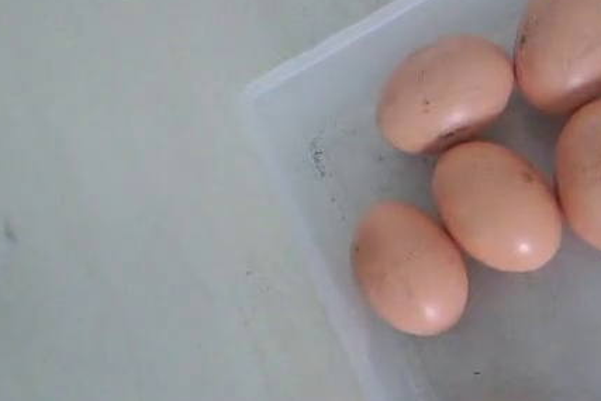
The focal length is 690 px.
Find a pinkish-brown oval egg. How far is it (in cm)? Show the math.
Location: (497, 204)
Edge pixels: (454, 148), (540, 267)
Size in pixels = √((540 − 454)² + (267 − 148)²) = 147 px
Physical size ≈ 5.6 cm
Depth = focal length × physical size / size in pixels = 690 × 5.6 / 147 = 26.3 cm
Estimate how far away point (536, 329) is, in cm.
29.3
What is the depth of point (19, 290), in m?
0.360
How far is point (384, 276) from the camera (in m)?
0.268
